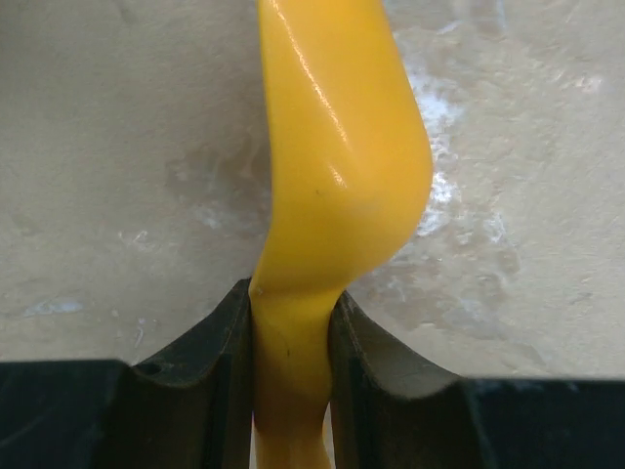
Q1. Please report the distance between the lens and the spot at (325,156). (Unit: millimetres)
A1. It's about 89 mm away.

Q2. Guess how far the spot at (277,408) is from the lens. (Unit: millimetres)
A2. About 112 mm from the camera.

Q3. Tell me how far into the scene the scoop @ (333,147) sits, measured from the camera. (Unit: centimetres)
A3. About 9.0 cm.

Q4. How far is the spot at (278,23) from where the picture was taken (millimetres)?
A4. The depth is 92 mm.

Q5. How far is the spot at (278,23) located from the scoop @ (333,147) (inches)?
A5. Roughly 1.2 in.

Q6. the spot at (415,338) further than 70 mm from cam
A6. Yes

